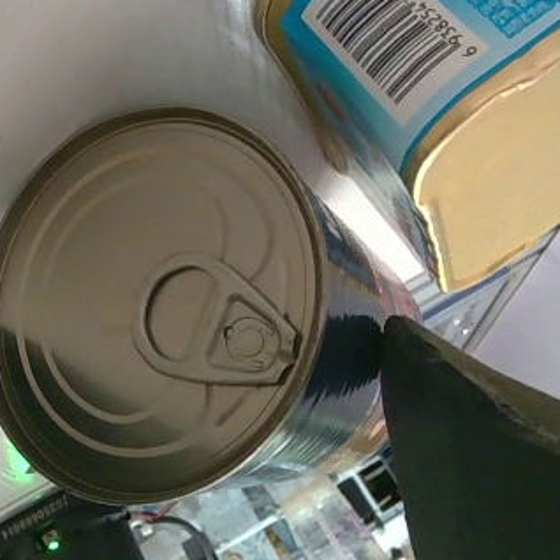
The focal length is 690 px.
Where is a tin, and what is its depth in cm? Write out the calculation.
Pixel: (182, 312)
Edges: (156, 109), (225, 478)
Size in the image = sqrt((225 - 156)^2 + (478 - 109)^2) = 375 px
True size: about 6.3 cm
Depth = focal length * true size / size in the image = 690 * 6.3 / 375 = 11.6 cm
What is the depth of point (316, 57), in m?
0.133
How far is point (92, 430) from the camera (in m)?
0.110
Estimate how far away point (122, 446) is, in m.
0.108
